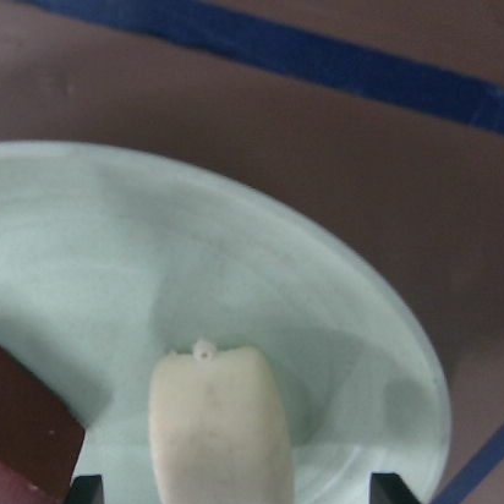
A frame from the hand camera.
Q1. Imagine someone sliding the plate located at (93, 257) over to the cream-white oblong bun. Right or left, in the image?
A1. Right.

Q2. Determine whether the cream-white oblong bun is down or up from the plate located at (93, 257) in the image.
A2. Down.

